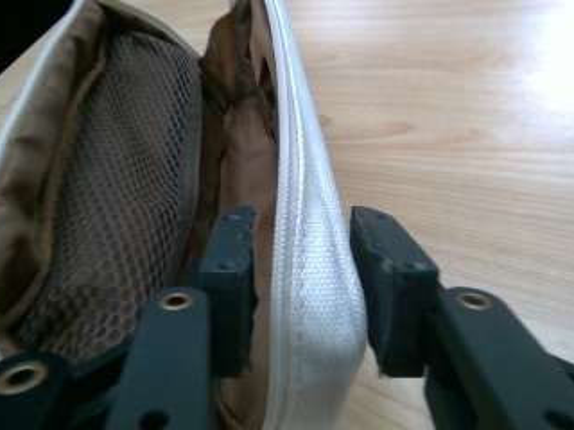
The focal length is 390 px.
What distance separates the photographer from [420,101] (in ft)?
0.759

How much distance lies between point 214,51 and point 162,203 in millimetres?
129

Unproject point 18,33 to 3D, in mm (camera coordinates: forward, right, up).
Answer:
(607, -434, 295)

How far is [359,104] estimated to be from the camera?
24.3 centimetres

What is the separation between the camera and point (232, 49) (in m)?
0.233

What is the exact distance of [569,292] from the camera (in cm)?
15.2

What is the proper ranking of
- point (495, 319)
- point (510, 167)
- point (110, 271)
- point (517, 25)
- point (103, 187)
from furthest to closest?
point (517, 25) → point (510, 167) → point (103, 187) → point (110, 271) → point (495, 319)

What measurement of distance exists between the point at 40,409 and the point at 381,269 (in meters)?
0.060

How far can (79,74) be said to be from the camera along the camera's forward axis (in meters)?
0.158

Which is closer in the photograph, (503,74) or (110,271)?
(110,271)

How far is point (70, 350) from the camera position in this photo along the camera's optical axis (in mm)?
88

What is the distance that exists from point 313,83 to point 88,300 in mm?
210

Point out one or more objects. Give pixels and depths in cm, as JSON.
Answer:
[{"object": "pouch", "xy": [122, 190], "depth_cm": 14.0}]

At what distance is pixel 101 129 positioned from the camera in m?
0.159

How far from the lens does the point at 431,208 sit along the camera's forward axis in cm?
18.9

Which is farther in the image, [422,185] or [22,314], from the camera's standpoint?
[422,185]

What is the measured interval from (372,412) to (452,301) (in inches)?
3.74

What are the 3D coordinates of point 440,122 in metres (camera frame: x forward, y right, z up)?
(0.218, 0.084, 0.051)
